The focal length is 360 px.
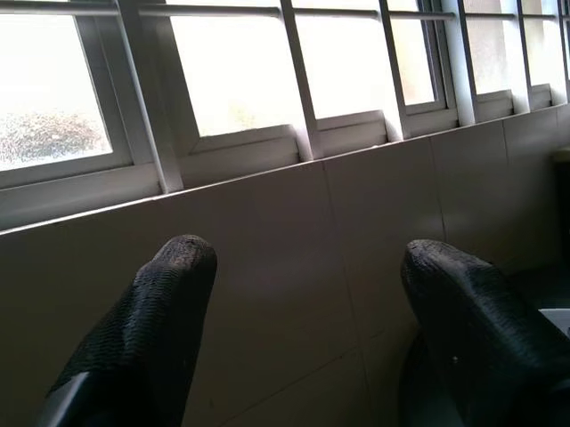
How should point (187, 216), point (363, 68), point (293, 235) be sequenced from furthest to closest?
point (363, 68) → point (293, 235) → point (187, 216)

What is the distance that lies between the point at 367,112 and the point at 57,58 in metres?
0.402

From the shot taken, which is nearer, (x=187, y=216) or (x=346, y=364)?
(x=187, y=216)

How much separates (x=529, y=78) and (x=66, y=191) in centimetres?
83.4

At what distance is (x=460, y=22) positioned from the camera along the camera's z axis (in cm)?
62.7

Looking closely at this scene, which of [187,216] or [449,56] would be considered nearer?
[187,216]

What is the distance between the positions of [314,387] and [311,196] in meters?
0.215

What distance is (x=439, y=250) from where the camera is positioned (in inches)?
3.47

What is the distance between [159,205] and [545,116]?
69.7 centimetres

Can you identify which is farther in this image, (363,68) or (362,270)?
(363,68)

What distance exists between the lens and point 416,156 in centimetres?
48.5

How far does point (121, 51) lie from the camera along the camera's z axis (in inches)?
14.95

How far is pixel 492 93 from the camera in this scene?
0.710m

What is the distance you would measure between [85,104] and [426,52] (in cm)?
55.8

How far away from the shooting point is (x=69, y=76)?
0.369 meters

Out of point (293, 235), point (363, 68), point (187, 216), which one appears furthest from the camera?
point (363, 68)

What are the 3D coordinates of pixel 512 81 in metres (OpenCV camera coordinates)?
(0.463, -0.271, 0.736)

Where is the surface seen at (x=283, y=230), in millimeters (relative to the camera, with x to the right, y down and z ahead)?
(-3, 18, 383)

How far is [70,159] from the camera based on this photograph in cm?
36.2

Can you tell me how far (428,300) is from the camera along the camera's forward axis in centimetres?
8.6

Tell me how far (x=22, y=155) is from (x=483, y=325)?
416 mm

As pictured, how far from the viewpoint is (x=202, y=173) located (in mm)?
420

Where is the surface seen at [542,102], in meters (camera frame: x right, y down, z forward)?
(0.567, -0.245, 0.796)
